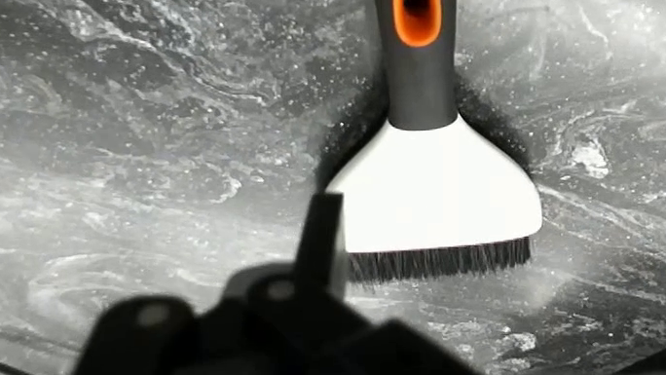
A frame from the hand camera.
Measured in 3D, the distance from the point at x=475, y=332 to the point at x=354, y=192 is 293 millimeters.
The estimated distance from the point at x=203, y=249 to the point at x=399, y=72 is 243 millimeters.
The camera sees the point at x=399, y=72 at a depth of 342 millimeters.
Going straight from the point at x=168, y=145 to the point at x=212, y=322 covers 325 millimeters.
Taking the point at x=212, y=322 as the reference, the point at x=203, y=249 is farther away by 409 millimeters.
